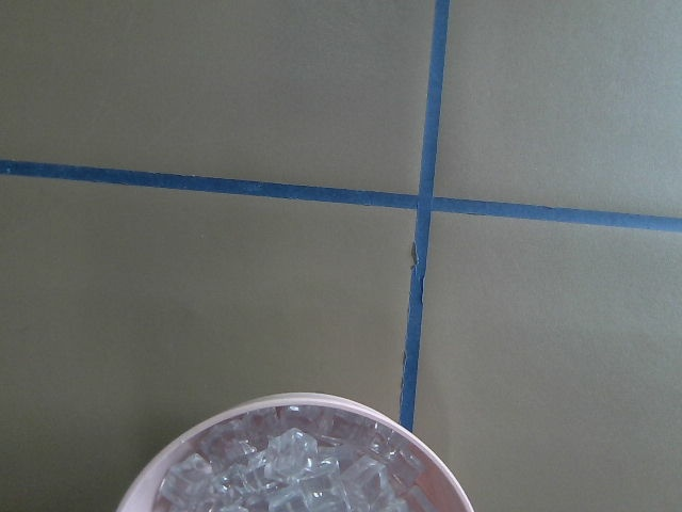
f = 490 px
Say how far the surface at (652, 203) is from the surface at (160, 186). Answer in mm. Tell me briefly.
It comes to 354 millimeters.
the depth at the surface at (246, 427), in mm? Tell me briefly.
It's 304 millimeters away.
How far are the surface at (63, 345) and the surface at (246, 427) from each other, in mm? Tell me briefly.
roughly 147 millimeters
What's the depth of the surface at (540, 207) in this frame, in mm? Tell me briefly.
Depth: 355 millimeters.
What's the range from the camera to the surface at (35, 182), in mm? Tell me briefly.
The surface at (35, 182) sits about 340 millimeters away.
